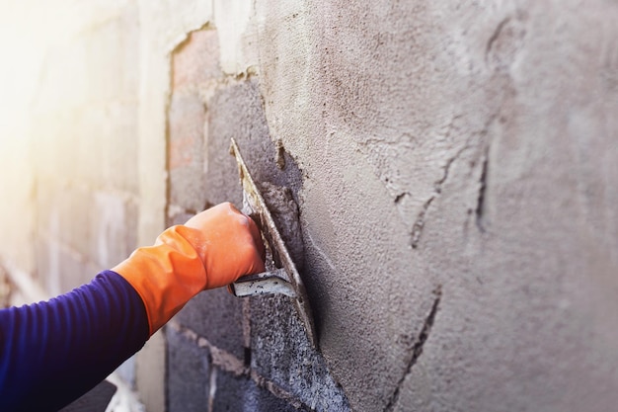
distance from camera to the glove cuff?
0.810 m

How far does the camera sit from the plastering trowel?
0.858 m

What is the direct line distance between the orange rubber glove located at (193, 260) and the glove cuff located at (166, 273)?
0.035 m

